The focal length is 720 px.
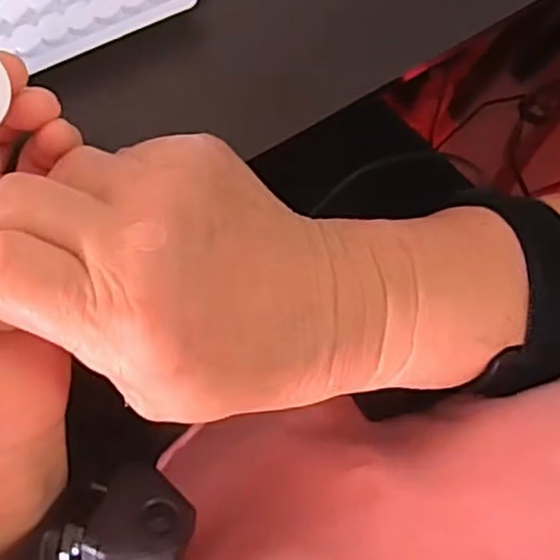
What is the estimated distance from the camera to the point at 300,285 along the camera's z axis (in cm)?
22.2

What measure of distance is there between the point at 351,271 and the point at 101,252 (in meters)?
0.08

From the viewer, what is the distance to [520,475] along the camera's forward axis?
0.23 metres

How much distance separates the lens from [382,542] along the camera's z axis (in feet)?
0.75

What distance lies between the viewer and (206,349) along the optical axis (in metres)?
0.20

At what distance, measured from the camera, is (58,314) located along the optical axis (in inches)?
7.51

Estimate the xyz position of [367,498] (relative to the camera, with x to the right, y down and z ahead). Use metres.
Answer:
(0.028, 0.068, 0.247)

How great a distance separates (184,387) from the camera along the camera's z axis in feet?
0.65

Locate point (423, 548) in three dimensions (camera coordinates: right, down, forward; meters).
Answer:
(0.040, 0.074, 0.222)

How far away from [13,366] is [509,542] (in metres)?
0.16

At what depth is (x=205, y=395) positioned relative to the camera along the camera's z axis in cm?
20.3

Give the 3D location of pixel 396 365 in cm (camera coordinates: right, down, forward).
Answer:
(3.7, 2.6, 24.1)

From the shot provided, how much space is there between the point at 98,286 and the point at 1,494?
0.285 feet

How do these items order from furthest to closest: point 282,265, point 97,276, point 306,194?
1. point 306,194
2. point 282,265
3. point 97,276

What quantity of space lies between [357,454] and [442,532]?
0.05 m

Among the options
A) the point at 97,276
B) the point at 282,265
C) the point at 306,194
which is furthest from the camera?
the point at 306,194

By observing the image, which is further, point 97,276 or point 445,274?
point 445,274

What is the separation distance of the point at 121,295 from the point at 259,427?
139 mm

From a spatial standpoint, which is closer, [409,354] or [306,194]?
[409,354]

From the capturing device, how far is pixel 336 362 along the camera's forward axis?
22.9 cm

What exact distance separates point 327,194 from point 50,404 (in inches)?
9.87

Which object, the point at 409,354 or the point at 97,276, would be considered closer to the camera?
the point at 97,276

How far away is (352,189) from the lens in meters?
0.45
